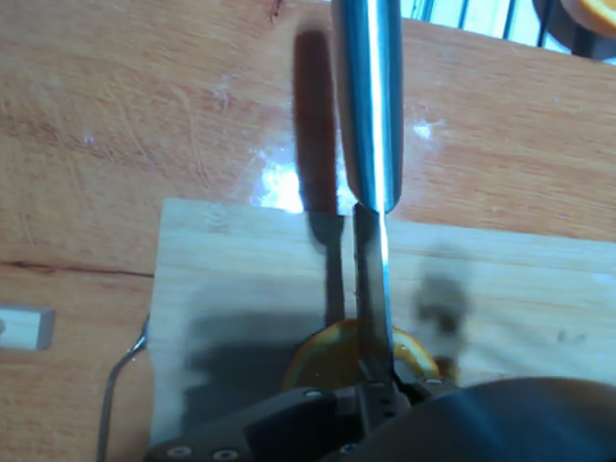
How far back from the lens is the spot at (x=413, y=216) in centimetres? Format: JSON

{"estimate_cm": 32.9}

Quick one: depth of the spot at (x=73, y=68) in centimetres? Format: JSON

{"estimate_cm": 31.5}

What's the distance from my viewpoint to the spot at (x=101, y=297) in centimetres? Format: JSON

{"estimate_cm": 31.2}

Please tell me the depth of the spot at (x=591, y=291) as seen from the camera. (Unit: centimetres) Format: JSON

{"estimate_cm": 31.7}

If you measured straight from the spot at (x=101, y=297) to the spot at (x=591, y=291) with a ruler, what would you get in centimetres? Format: JSON

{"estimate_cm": 25.5}

Between the spot at (x=73, y=68) and the spot at (x=252, y=31), how far is it in centimetres? Format: JSON

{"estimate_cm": 9.7}

Which of the two, the spot at (x=252, y=31) or the spot at (x=386, y=135), is further from the camera? Format: JSON

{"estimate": "spot at (x=252, y=31)"}

